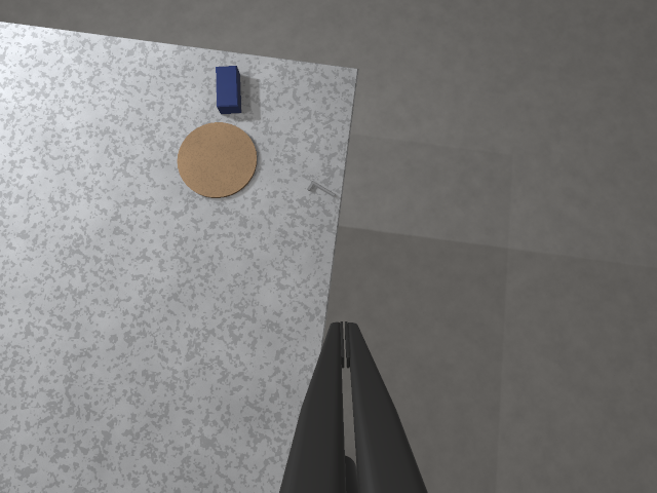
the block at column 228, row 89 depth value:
0.396 meters.
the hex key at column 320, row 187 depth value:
0.396 meters.
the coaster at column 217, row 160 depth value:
0.398 meters.
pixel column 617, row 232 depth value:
1.168 meters.
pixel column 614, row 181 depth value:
1.196 meters.
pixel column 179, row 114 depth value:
0.410 meters.
